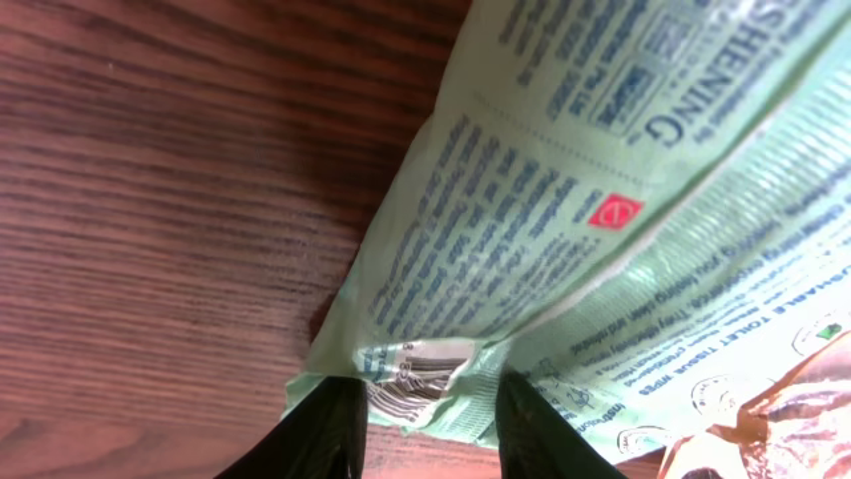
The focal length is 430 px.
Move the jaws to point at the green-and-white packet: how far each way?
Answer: The move is 0.028 m right and 0.044 m up.
